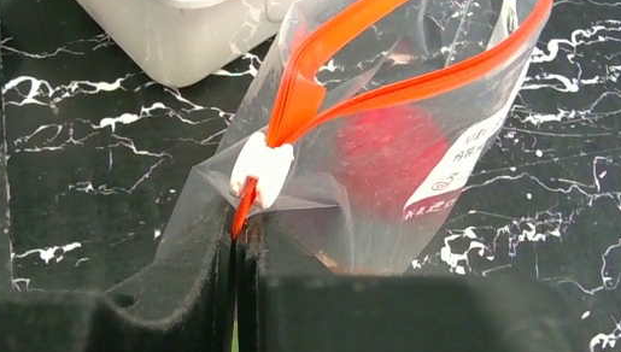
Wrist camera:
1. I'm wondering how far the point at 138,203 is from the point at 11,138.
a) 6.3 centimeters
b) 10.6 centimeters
b) 10.6 centimeters
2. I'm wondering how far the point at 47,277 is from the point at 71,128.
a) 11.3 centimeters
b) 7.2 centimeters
a) 11.3 centimeters
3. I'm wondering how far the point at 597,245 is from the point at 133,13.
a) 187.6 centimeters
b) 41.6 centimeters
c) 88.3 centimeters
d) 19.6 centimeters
b) 41.6 centimeters
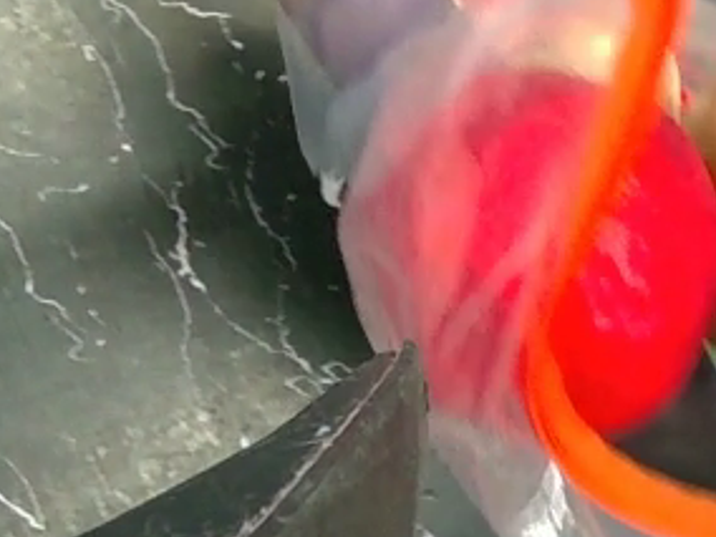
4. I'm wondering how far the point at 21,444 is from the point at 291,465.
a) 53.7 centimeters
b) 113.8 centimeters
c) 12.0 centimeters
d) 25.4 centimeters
d) 25.4 centimeters
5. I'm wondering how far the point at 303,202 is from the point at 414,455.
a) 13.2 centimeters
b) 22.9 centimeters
b) 22.9 centimeters
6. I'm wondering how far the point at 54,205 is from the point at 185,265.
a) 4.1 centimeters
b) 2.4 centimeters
a) 4.1 centimeters
